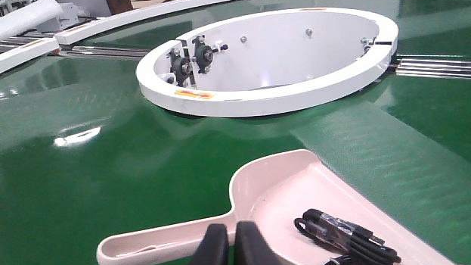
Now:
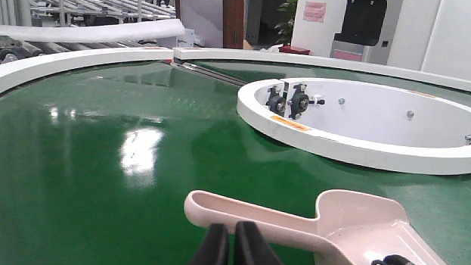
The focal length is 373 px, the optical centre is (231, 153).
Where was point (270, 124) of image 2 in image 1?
[176, 101]
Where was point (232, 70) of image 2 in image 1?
[127, 38]
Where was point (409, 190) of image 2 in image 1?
[317, 125]
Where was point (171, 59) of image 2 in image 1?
[57, 48]
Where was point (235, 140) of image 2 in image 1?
[147, 128]
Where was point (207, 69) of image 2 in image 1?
[99, 47]
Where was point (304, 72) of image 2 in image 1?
[201, 15]
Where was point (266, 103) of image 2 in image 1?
[170, 69]
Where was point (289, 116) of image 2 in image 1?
[199, 72]
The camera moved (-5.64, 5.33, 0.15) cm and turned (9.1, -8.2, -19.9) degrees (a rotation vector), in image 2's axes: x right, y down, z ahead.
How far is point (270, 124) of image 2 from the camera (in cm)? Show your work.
Match in image 1: (176, 101)
Lens distortion: small
Corrected for the turn = (176, 101) rotated by (-9.1, 8.2, 19.9) degrees = (240, 154)
Disparity in x = 240 − 270 = -30 px
Pixels from centre = 240 − 231 = 9 px
Depth = (focal length × move right − pixels from centre × move ahead) / disparity = (373 × (-5.64) − 9 × 0.15) / (-30) = (-2103.72 − 1.35) / (-30) = -2105.07 / (-30) = 70.2 cm
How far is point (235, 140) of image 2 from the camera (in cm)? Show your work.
Match in image 1: (147, 128)
Lens distortion: small
Corrected for the turn = (147, 128) rotated by (-9.1, 8.2, 19.9) degrees = (204, 169)
Disparity in x = 204 − 235 = -31 px
Pixels from centre = 204 − 231 = -27 px
Depth = (focal length × move right − pixels from centre × move ahead) / disparity = (373 × (-5.64) − (-27) × 0.15) / (-31) = (-2103.72 − (-4.05)) / (-31) = -2099.67 / (-31) = 67.7 cm
